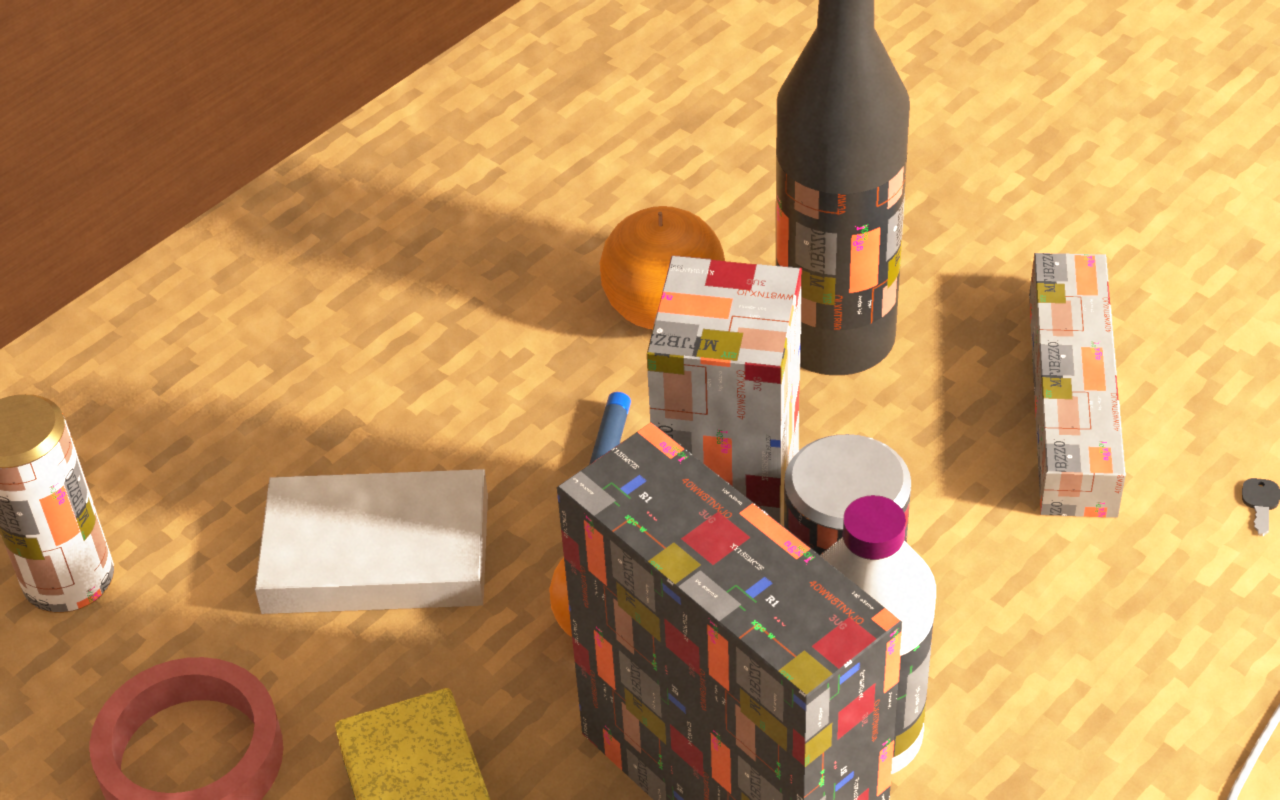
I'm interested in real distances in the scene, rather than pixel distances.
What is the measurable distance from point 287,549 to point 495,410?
0.170 metres

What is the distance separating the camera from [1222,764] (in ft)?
3.872

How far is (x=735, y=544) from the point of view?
1.031 meters

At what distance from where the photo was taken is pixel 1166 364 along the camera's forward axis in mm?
1380

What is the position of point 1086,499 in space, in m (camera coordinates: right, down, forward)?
(0.257, 0.057, 1.287)

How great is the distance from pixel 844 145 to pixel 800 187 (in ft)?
0.151

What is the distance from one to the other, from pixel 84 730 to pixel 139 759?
0.039 m

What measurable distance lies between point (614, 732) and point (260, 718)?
0.191 m

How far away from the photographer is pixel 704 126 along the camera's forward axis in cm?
155.3

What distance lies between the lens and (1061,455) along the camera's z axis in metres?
1.281

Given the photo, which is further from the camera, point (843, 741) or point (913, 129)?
point (913, 129)

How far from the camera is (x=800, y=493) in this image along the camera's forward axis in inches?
45.66

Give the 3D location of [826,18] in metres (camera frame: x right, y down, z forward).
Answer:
(0.102, -0.208, 1.219)

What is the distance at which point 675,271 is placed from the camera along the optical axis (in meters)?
1.172

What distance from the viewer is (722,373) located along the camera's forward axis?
1.133m

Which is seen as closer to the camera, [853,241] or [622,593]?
[622,593]
